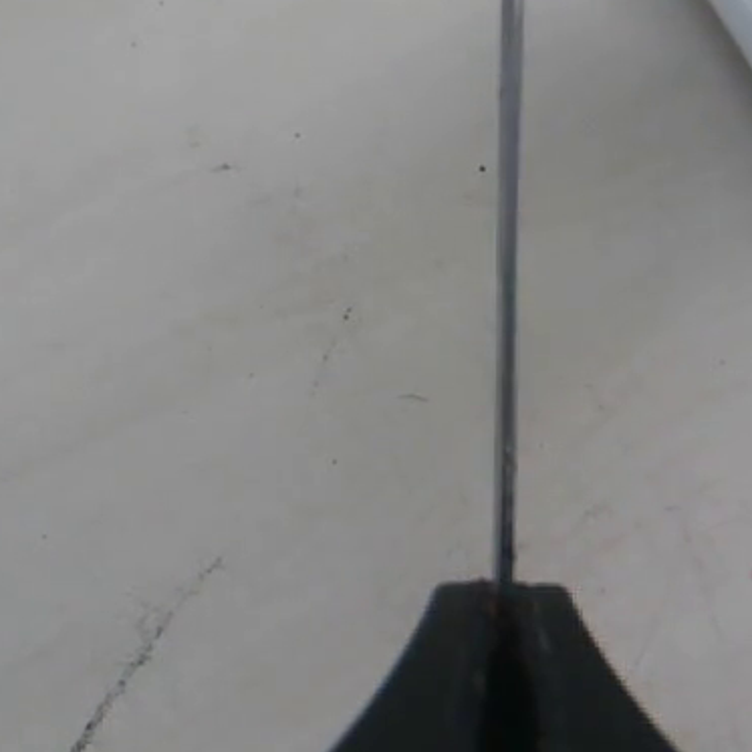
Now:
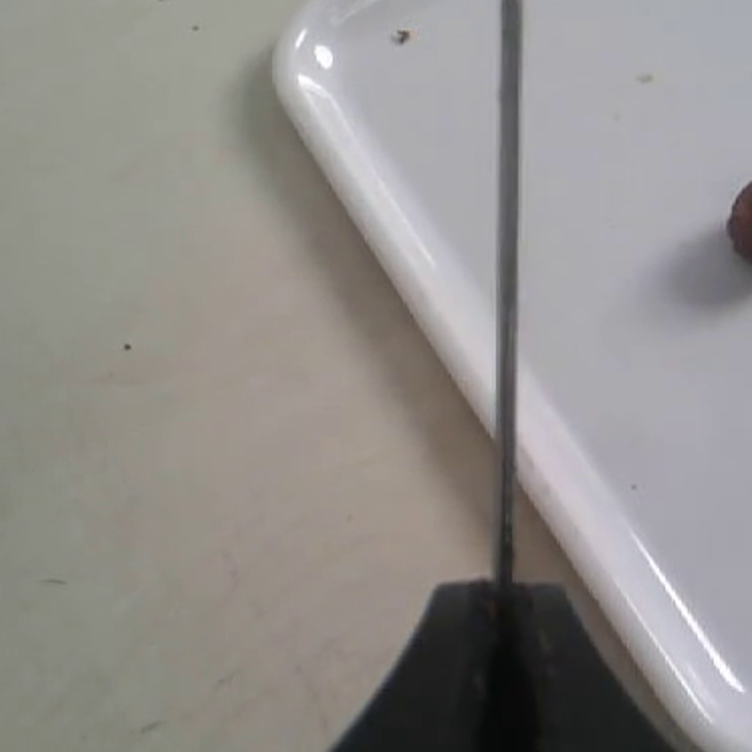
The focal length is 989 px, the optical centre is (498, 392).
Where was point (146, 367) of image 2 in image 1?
[501, 190]
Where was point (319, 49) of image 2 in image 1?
out of view
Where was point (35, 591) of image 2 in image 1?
[395, 405]
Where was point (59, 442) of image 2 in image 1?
[415, 260]
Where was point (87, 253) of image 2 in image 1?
[438, 68]
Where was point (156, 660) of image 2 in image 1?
[520, 484]
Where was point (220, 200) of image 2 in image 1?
[578, 18]
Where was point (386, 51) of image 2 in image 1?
out of view
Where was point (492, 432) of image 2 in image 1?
out of view
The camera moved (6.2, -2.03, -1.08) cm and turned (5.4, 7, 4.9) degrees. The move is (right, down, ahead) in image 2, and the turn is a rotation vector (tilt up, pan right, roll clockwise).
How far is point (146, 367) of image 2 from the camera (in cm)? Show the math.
Same point in image 1: (501, 190)
Lens distortion: small
With the camera's turn undone = (501, 190) rotated by (-5.4, -7, -4.9) degrees = (367, 290)
Disparity in x = 367 - 146 = 221 px
Pixels from centre = 367 - 498 = -131 px
Depth = (focal length * move right - pixels from centre * move ahead) / disparity = (989 * 6.2 - (-131) * (-1.08)) / 221 = (6131.8 - 141.48) / 221 = 5990.32 / 221 = 27.1 cm
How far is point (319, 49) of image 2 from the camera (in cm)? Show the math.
Same point in image 1: out of view, so can't triangulate
Depth ≈ 30.4 cm
